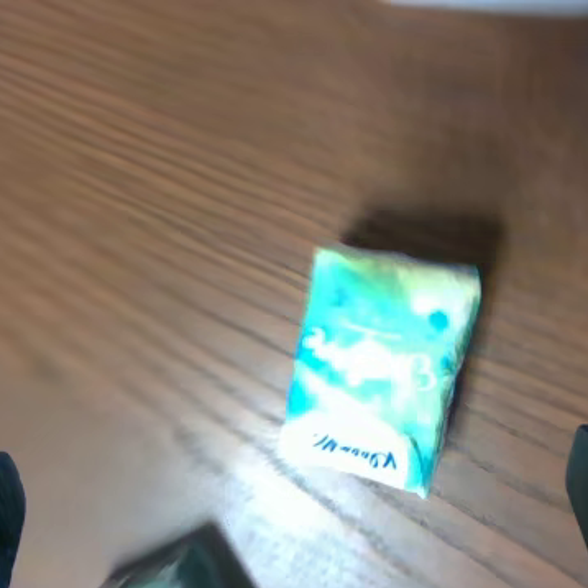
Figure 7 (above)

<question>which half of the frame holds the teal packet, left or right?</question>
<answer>Right.</answer>
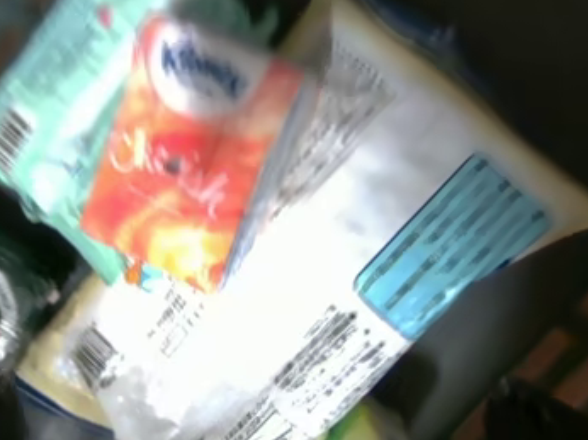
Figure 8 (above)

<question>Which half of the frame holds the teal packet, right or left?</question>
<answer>Left.</answer>
